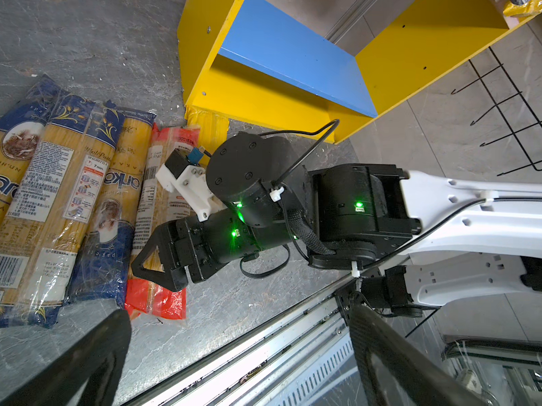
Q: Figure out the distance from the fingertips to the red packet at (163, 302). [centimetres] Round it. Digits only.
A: 23
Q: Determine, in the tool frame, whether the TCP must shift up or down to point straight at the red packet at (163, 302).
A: down
